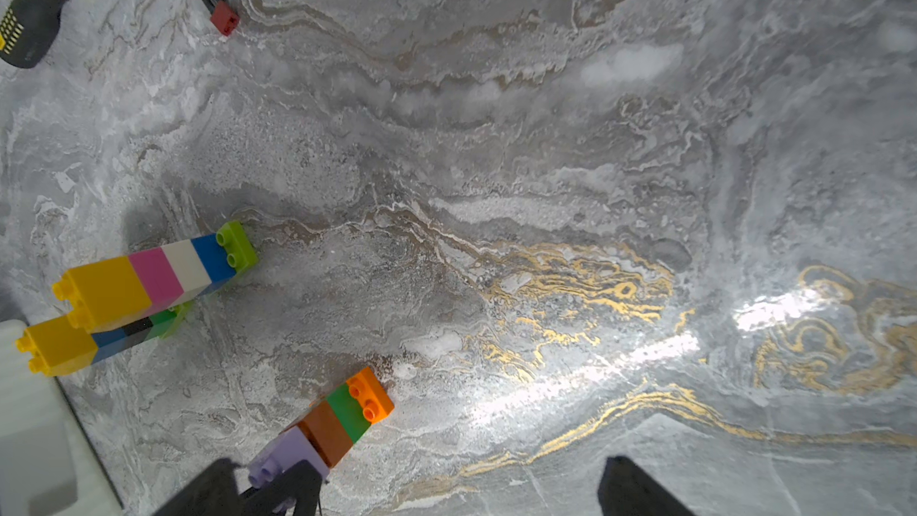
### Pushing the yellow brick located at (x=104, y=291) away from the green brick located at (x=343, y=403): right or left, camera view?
left

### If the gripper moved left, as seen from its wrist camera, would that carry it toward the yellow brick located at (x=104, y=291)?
yes

